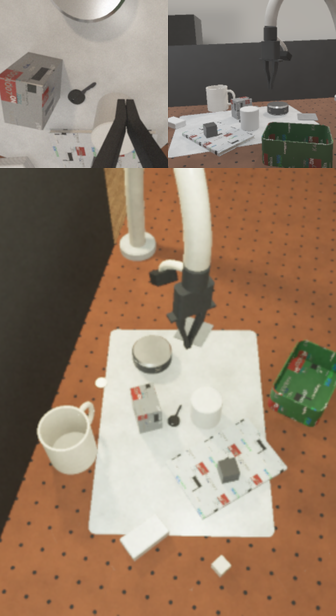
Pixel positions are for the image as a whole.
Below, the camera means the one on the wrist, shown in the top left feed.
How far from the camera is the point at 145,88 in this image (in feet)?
0.78

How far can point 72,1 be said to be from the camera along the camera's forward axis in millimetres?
166

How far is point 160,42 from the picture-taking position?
0.20 m

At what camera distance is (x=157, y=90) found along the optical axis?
0.773 feet

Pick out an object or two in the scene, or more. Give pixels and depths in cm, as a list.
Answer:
- cylinder (106, 121): 20.2 cm
- key (79, 94): 26.2 cm
- block (12, 163): 37.0 cm
- book (82, 149): 31.9 cm
- box (30, 90): 18.8 cm

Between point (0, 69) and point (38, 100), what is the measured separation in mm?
111

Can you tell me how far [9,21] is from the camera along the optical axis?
227 mm

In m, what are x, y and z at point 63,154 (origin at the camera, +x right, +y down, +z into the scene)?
(-0.037, 0.134, 0.335)

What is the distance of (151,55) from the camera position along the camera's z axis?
21.1cm

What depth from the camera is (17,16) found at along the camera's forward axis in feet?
0.73

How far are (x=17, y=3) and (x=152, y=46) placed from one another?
16.9 cm

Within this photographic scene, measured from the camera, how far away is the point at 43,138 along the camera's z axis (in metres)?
0.34

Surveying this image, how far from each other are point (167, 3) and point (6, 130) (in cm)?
33.4

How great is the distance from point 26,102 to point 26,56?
0.07m

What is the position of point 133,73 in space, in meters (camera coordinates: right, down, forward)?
(0.068, -0.015, 0.229)
